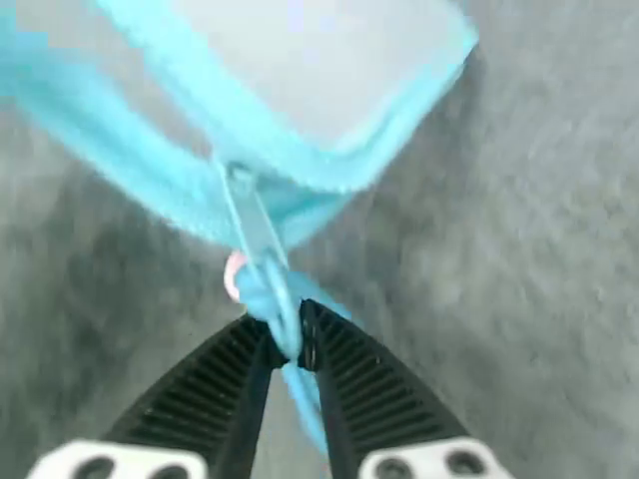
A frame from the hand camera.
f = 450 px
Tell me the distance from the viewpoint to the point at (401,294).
19.9 cm
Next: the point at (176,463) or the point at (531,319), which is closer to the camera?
the point at (176,463)
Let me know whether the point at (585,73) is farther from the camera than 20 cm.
yes
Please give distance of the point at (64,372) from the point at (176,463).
13.4 cm
